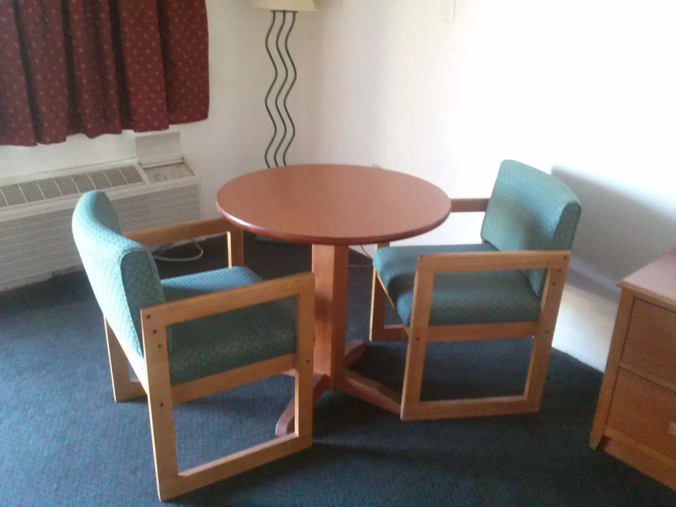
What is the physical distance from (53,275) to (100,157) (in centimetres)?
63

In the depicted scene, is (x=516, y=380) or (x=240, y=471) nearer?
(x=240, y=471)

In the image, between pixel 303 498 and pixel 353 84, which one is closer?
pixel 303 498

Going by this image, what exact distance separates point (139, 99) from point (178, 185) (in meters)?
0.46

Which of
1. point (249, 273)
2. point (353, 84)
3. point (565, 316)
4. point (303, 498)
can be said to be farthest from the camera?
point (353, 84)

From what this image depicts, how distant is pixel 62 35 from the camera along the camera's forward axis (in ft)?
8.22

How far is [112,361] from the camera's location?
201cm

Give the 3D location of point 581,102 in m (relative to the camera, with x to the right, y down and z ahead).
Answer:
(0.88, -0.55, 2.11)

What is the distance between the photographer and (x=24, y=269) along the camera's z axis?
2.72 meters

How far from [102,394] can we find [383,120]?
180cm

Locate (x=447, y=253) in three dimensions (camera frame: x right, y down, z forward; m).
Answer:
(0.34, 0.00, 1.83)

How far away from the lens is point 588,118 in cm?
210

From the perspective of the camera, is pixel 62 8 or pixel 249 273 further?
pixel 62 8

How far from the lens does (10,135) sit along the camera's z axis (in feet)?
8.27

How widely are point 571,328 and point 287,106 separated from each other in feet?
6.61

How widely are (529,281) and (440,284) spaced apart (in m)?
0.31

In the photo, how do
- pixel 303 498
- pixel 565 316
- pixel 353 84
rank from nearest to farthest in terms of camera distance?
pixel 303 498 < pixel 565 316 < pixel 353 84

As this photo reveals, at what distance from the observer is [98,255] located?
1405mm

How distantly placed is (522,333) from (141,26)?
214cm

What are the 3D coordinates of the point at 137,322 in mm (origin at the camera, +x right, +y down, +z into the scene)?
(-494, 170, 1443)

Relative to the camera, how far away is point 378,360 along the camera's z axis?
2.34m

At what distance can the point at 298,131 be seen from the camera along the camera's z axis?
351 centimetres

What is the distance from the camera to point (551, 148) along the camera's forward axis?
2244mm
